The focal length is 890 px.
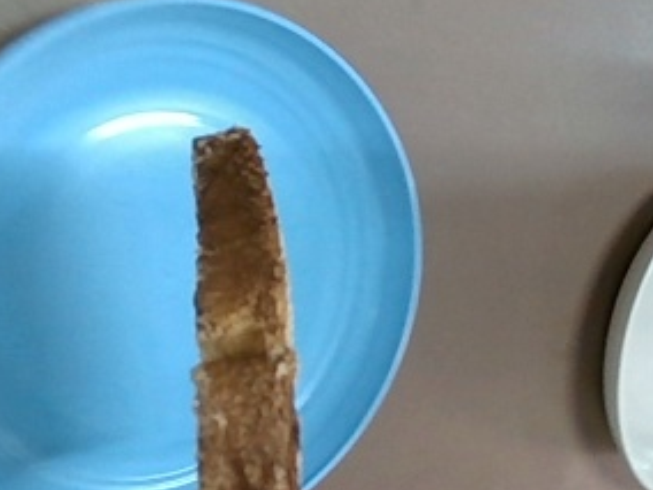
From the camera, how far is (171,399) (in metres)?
0.330

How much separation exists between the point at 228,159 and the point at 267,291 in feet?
0.083

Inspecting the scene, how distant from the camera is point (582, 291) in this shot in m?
0.468

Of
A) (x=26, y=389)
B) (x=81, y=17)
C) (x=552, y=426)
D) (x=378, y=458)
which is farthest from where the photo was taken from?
(x=552, y=426)

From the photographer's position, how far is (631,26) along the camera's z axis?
450 mm

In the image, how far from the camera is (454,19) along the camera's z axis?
385mm

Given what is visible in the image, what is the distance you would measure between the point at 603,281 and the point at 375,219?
0.173 metres

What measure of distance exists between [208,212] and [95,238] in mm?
172

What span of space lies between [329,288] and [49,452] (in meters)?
0.127

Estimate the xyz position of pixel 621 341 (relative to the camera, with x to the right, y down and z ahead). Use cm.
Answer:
(15.4, 5.1, 46.3)

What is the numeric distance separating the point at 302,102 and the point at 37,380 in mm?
138

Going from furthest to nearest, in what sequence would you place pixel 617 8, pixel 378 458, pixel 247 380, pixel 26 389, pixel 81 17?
pixel 617 8 > pixel 378 458 > pixel 26 389 > pixel 81 17 > pixel 247 380

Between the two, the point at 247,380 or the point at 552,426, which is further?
the point at 552,426

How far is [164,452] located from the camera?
0.330 metres

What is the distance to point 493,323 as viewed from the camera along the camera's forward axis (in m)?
0.434

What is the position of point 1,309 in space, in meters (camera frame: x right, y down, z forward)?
(-0.106, 0.021, 0.289)

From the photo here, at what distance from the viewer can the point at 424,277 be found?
402 mm

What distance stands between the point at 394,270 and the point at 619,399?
6.91 inches

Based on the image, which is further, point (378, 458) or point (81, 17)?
point (378, 458)

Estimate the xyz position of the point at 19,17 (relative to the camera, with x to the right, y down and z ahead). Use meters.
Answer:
(-0.098, -0.073, 0.285)

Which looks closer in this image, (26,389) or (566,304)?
(26,389)

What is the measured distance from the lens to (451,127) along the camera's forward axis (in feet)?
1.300

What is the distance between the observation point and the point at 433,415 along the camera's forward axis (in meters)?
0.422
